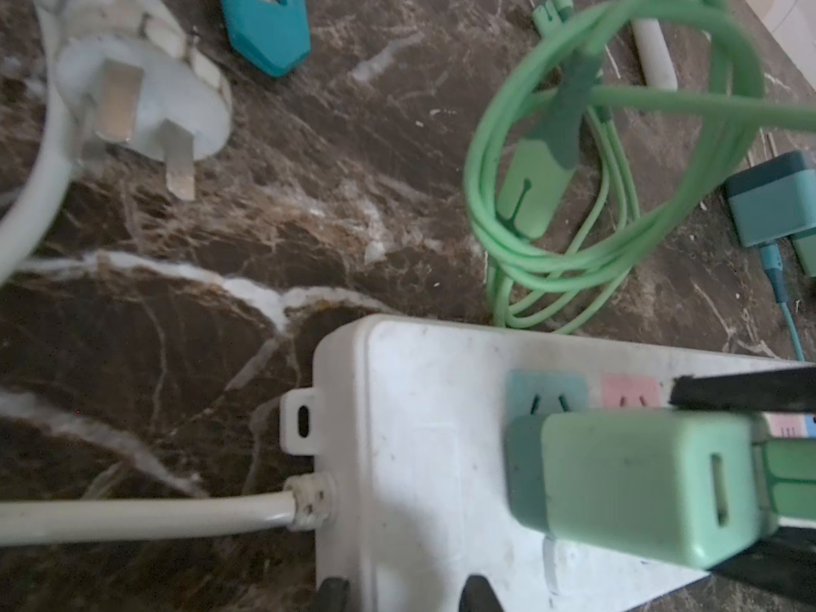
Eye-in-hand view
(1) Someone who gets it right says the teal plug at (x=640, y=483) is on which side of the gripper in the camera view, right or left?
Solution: Right.
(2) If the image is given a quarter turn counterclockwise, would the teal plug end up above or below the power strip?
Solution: Above.
